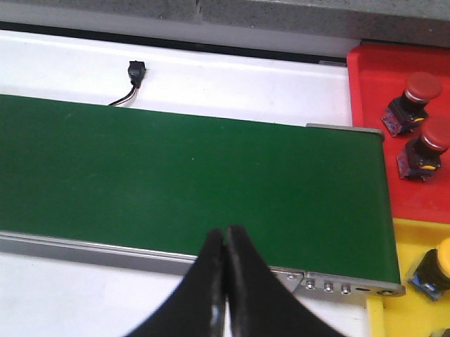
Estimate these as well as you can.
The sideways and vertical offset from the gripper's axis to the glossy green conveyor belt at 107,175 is 113 millimetres to the left and 57 millimetres down.
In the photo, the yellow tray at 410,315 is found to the right of the gripper.
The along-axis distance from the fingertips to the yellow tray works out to 157 millimetres.
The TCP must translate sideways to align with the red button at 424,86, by 210 millimetres to the right.
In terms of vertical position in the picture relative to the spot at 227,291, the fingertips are further up.
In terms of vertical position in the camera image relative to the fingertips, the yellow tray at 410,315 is further down.
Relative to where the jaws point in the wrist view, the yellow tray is 178 millimetres down.
